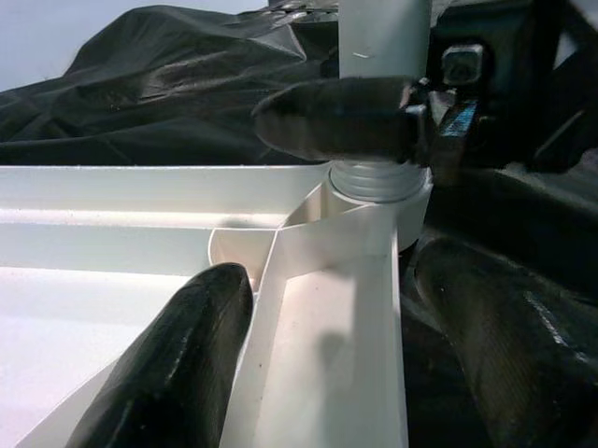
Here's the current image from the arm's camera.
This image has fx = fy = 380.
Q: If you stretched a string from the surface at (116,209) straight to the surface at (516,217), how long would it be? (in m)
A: Roughly 0.219m.
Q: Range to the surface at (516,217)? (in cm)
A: Roughly 20.1cm.
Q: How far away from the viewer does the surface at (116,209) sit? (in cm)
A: Roughly 21.1cm.
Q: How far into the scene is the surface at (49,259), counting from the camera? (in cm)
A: Roughly 18.7cm.
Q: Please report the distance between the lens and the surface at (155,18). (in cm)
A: Roughly 44.8cm.
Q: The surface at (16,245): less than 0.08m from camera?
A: No.
